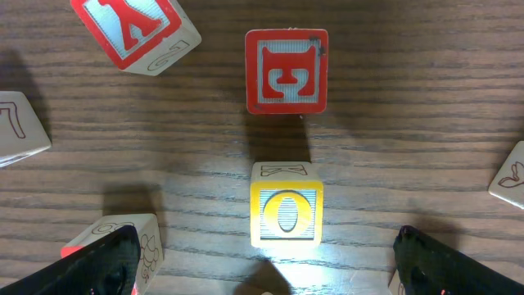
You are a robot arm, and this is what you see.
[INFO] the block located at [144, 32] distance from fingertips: 8.6 centimeters
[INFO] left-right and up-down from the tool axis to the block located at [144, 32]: left: 4.2 centimeters; up: 6.8 centimeters
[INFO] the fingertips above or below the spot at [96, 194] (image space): below
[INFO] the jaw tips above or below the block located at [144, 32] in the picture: below
